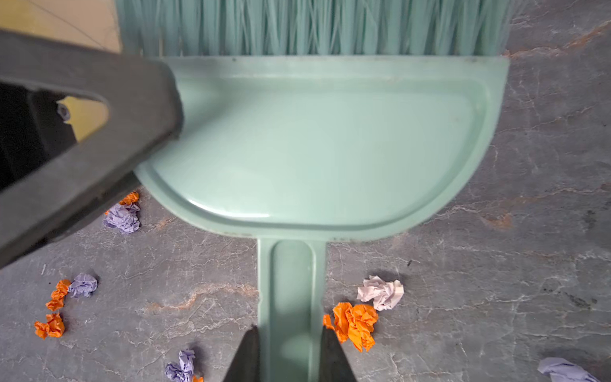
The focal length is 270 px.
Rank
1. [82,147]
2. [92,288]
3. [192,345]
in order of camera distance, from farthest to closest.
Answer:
[92,288]
[192,345]
[82,147]

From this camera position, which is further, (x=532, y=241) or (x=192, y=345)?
(x=192, y=345)

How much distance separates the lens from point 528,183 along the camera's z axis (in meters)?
0.231

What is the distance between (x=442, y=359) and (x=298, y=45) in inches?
9.37

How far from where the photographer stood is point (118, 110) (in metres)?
0.058

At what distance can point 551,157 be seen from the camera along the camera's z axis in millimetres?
231

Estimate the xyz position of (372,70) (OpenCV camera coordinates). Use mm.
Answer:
(20, -34, 83)

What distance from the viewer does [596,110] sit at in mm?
230

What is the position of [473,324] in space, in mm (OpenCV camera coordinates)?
(129, 97, 216)

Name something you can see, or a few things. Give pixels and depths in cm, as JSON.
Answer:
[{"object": "green dustpan", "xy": [313, 148], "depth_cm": 8.5}]

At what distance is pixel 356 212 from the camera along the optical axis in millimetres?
86

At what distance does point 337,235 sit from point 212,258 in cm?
26.6

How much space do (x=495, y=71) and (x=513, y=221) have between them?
188 millimetres

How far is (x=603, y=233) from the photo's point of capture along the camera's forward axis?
207 mm

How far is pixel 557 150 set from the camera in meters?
0.231

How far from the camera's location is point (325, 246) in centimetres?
8.9

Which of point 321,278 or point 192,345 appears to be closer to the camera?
point 321,278

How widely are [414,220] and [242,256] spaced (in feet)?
0.812
